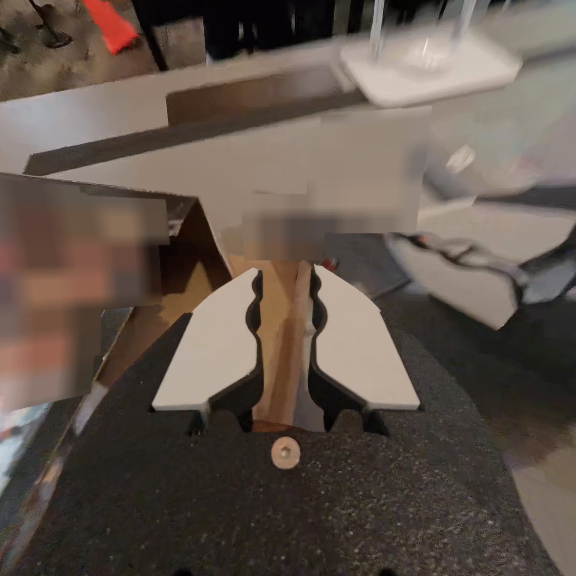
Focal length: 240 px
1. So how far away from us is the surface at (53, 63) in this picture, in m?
2.196 m
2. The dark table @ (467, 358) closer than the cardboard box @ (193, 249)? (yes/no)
yes
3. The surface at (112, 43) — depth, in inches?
86.1 in
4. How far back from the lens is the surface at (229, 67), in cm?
39.1 cm
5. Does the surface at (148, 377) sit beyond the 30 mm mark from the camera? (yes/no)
yes
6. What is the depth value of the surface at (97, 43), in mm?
2329 mm
